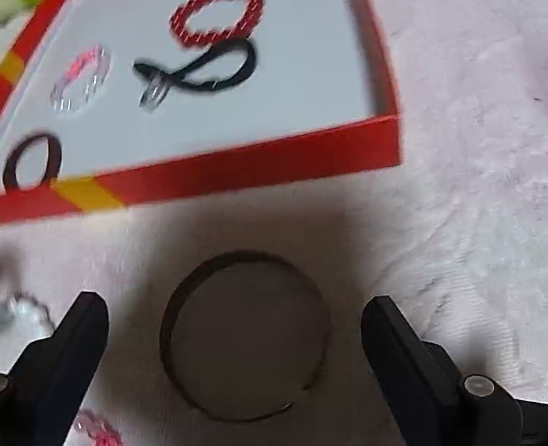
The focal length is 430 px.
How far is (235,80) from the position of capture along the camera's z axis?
207mm

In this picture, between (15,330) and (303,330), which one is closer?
(303,330)

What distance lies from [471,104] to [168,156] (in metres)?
0.145

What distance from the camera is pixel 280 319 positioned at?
15.0 centimetres

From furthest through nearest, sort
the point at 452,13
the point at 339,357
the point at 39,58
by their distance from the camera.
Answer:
1. the point at 39,58
2. the point at 452,13
3. the point at 339,357

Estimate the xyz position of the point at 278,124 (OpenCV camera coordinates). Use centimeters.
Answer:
(0.3, -4.4, 18.9)

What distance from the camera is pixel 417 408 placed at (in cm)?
8.0

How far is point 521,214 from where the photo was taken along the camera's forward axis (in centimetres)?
14.4

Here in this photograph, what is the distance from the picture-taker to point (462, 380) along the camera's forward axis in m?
0.079

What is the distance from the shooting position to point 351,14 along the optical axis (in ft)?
0.705

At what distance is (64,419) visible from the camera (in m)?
0.076

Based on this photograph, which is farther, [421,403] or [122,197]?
[122,197]

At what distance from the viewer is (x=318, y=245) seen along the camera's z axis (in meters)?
0.160

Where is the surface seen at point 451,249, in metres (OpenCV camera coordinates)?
(0.064, 0.010, 0.145)

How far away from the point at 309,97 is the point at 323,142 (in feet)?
0.163

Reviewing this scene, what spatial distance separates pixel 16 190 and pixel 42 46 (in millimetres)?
203

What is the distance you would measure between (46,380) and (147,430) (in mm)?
82
